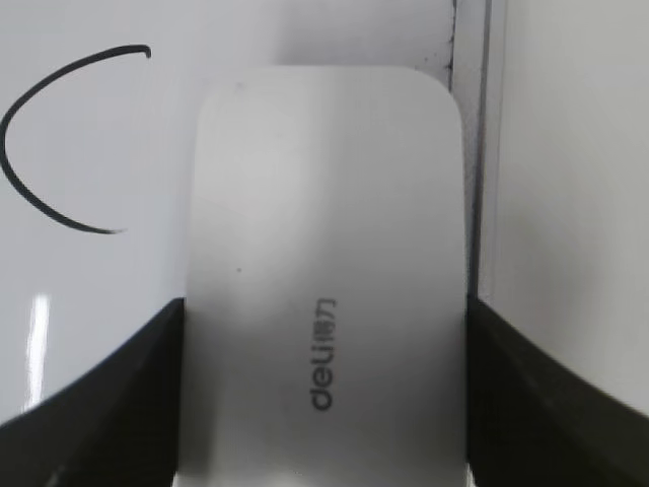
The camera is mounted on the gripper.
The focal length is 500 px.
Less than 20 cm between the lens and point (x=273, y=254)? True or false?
true
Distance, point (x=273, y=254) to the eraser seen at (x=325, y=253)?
0.011 m
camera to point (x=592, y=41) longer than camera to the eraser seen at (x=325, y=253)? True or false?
true
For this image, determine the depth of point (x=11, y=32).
0.207 m
